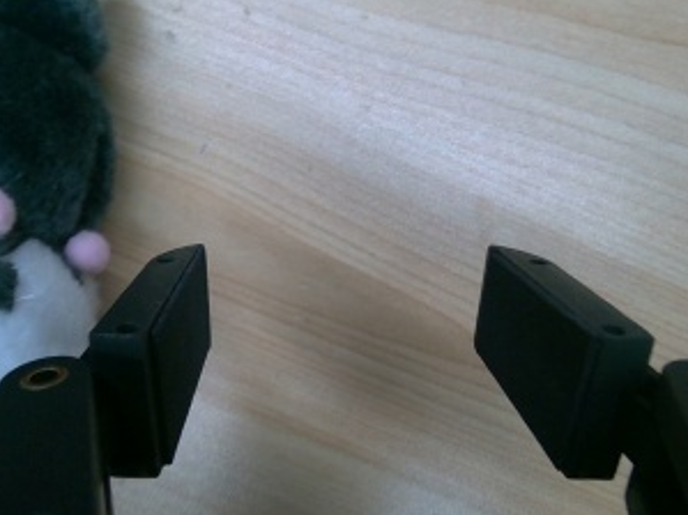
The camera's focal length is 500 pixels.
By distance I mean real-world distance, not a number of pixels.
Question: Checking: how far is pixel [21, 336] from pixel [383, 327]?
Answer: 8.5 cm

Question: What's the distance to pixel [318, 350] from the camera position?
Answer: 13.4 cm

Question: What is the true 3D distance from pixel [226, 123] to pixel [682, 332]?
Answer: 13.7 cm

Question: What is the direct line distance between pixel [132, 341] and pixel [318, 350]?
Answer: 7.4 cm

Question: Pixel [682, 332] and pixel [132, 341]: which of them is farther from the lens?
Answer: Pixel [682, 332]

